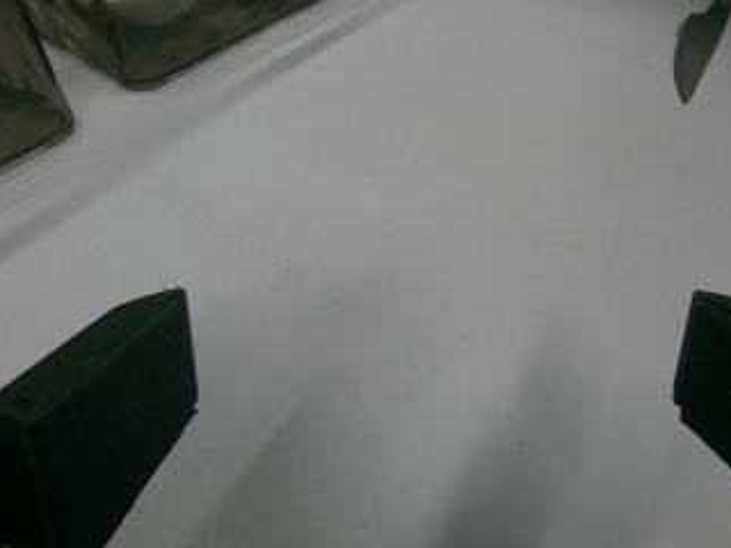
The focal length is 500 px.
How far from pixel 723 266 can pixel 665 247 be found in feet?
0.066

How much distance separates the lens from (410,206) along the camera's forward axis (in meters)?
0.173

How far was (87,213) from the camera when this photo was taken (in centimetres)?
16.0

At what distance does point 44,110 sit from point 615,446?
0.202 metres

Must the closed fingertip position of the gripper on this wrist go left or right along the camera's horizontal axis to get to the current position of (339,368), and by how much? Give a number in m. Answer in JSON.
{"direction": "left", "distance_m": 0.022}

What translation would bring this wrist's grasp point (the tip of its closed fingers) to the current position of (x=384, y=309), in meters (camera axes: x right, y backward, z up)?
(-0.010, -0.034, -0.003)

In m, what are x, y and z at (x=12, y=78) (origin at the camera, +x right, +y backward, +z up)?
(-0.107, -0.155, 0.059)

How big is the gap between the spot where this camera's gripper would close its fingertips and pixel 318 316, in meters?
0.042

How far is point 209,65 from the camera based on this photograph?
0.213 m

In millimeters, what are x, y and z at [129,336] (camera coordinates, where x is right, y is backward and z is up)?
(-32, -68, -8)

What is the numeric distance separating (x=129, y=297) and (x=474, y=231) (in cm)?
10.9

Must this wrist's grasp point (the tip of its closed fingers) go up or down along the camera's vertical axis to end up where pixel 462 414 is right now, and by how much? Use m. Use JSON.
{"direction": "down", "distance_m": 0.029}

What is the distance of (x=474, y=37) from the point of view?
0.248 meters

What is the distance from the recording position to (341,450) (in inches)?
4.77

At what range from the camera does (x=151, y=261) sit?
5.96 inches

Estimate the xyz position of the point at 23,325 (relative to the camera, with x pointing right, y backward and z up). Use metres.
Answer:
(-0.091, -0.136, -0.014)

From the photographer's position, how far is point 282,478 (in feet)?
0.382

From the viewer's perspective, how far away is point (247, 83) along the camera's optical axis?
0.209 metres

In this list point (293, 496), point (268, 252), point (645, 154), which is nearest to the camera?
point (293, 496)

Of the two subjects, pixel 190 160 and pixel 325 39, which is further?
pixel 325 39

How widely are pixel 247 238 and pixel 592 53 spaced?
0.206 metres

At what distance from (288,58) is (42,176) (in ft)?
0.363

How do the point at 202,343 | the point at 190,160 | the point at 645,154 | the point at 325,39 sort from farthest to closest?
the point at 325,39 > the point at 645,154 > the point at 190,160 > the point at 202,343

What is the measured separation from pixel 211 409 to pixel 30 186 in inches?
4.02

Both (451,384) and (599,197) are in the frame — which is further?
(599,197)

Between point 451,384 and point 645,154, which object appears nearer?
point 451,384

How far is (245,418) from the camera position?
12.5cm
